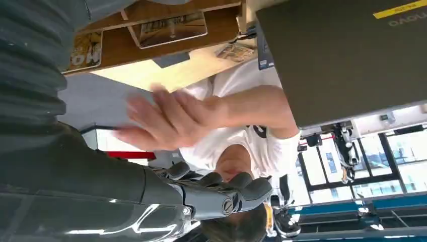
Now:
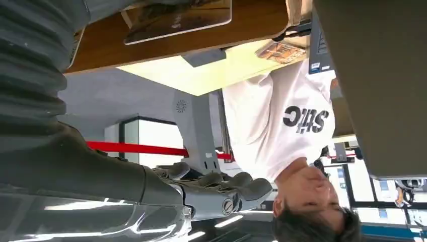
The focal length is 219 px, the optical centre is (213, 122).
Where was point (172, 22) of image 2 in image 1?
[169, 34]
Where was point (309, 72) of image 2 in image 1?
[259, 68]
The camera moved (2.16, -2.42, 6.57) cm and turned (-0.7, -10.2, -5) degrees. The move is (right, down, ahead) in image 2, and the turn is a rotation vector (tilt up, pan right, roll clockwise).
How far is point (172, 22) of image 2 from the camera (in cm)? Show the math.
In image 1: (169, 34)
Lens distortion: small
Corrected for the turn = (169, 34) rotated by (0.7, 10.2, 5) degrees = (216, 31)
Parallax in x = 216 - 172 = 44 px
Pixels from centre = 216 - 213 = 3 px
Depth = (focal length * move right - pixels from centre * move ahead) / parallax = (219 * 2.16 - 3 * 6.57) / 44 = (473.04 - 19.71) / 44 = 453.33 / 44 = 10.3 cm
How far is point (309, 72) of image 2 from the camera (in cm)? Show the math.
In image 1: (259, 68)
Lens distortion: small
Corrected for the turn = (259, 68) rotated by (0.7, 10.2, 5) degrees = (307, 68)
Parallax in y = 68 - 72 = -4 px, too small to triangulate
Estimated depth ≈ 49.5 cm
